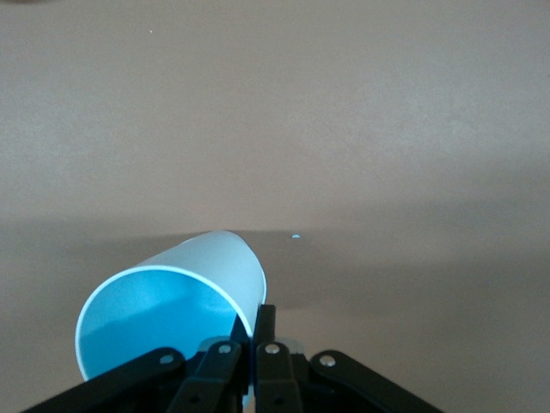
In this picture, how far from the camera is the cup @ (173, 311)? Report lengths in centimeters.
19.2 cm

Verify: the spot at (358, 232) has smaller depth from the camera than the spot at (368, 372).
no

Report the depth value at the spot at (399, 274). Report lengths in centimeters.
32.6 cm

